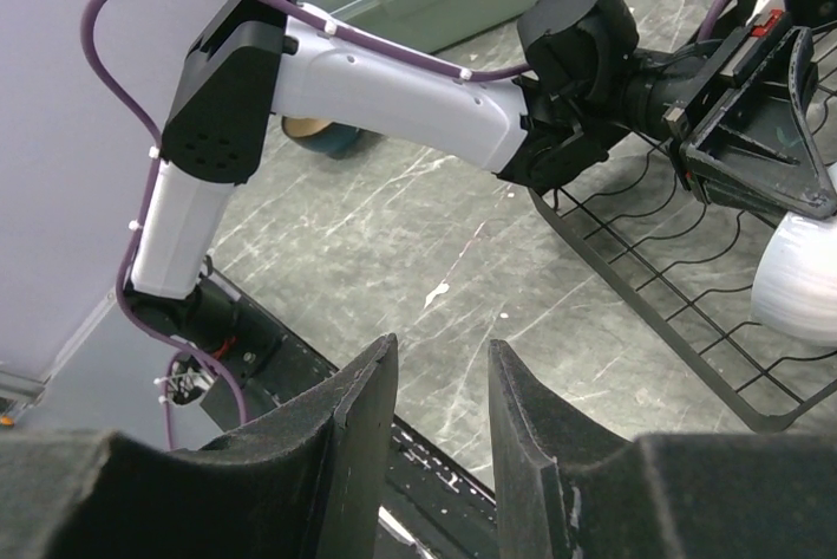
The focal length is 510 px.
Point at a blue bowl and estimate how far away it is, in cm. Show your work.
Pixel: (324, 136)
Endpoints: (283, 128), (352, 143)
Apparent span = √((352 − 283)² + (143 − 128)²) = 71 px
Physical span ≈ 9.5 cm
Distance = focal length × physical span ÷ apparent span = 510 × 9.5 ÷ 71 = 68.2 cm
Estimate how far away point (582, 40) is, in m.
0.326
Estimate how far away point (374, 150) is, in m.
0.690
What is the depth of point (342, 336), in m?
0.560
